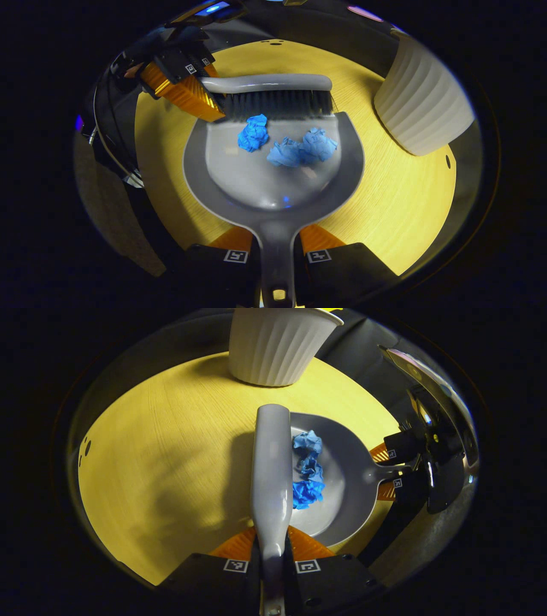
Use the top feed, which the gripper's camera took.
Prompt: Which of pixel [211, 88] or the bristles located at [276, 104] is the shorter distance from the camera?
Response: Pixel [211, 88], it seems.

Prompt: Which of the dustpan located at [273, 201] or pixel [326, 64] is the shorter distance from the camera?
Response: The dustpan located at [273, 201], it seems.

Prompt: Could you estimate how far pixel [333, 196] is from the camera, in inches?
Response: Approximately 5.2 inches.

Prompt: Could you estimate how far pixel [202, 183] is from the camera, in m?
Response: 0.139 meters or so.

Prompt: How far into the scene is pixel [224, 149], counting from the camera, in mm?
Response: That's 172 millimeters.

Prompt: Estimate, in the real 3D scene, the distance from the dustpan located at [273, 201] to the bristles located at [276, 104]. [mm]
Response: My estimate is 132 millimeters.

